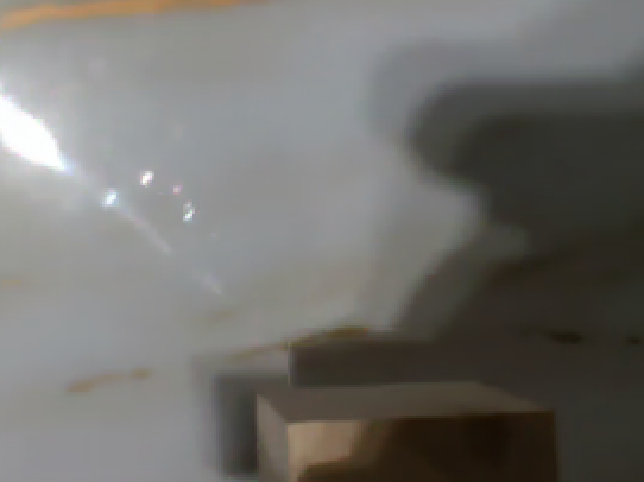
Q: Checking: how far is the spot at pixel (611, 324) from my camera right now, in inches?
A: I'd say 11.6in.
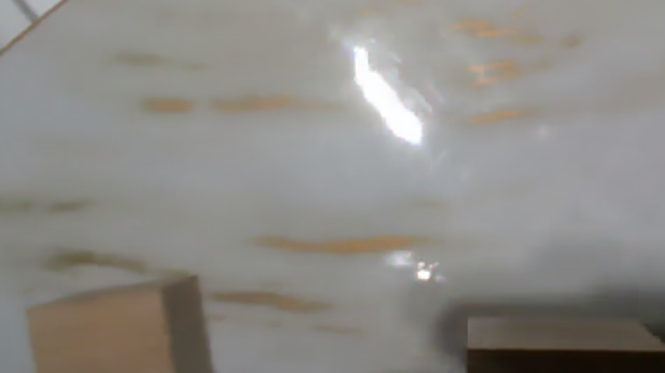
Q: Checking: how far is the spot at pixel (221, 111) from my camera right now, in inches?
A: I'd say 13.7in.
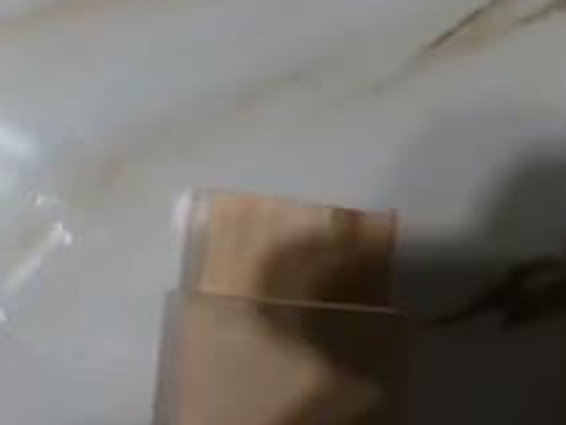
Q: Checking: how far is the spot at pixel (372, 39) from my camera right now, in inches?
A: I'd say 14.5in.
